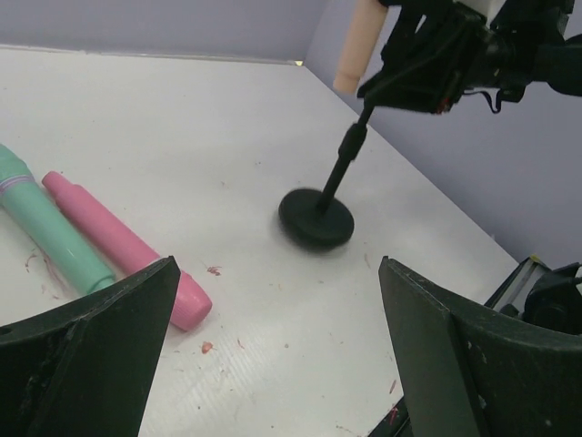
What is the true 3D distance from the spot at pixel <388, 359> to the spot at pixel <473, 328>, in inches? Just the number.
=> 15.1
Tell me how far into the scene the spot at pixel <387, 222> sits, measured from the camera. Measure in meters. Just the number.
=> 0.616
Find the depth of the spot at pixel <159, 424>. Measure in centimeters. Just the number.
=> 29.1
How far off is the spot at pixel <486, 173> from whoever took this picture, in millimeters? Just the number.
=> 743
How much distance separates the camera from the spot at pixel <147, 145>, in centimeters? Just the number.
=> 50.9
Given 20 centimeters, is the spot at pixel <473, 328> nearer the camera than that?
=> yes
